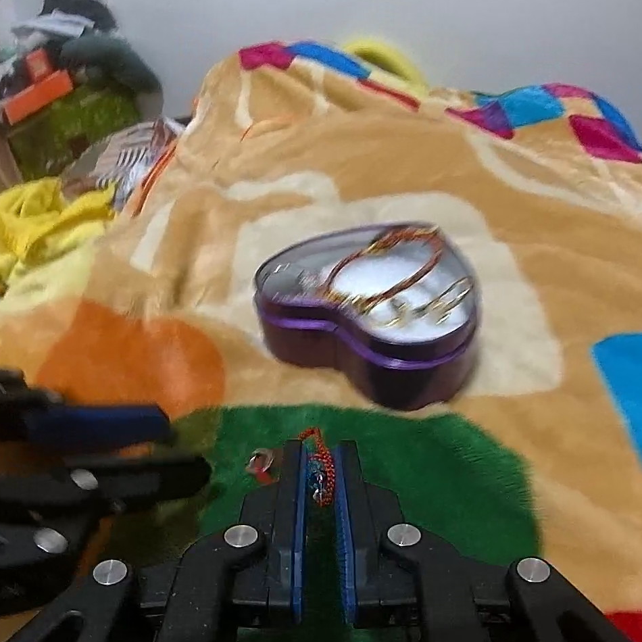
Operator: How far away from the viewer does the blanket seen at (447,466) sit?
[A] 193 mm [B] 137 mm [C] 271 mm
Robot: B
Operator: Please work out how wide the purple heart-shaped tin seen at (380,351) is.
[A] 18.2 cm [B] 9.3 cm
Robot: B
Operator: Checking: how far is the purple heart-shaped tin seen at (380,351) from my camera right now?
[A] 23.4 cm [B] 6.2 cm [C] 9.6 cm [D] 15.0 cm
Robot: D
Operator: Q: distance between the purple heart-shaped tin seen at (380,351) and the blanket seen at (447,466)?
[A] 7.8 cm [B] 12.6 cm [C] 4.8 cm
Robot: C
